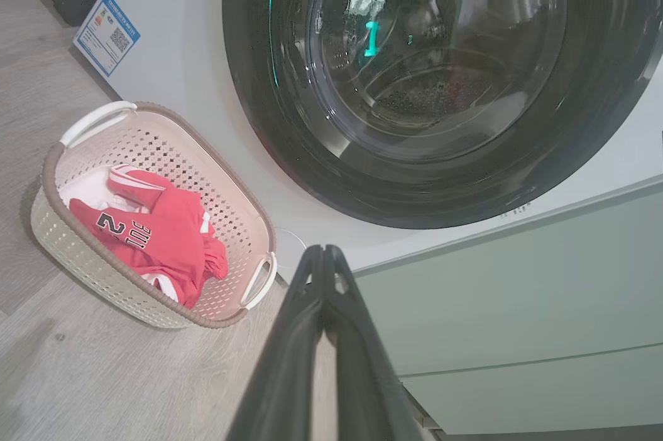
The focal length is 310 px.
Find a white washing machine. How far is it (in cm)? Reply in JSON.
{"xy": [417, 123], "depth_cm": 47.4}
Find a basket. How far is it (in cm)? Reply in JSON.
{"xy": [138, 135], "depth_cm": 46.4}
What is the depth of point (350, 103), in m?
0.476
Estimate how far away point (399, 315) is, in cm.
74.0
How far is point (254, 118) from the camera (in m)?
0.446
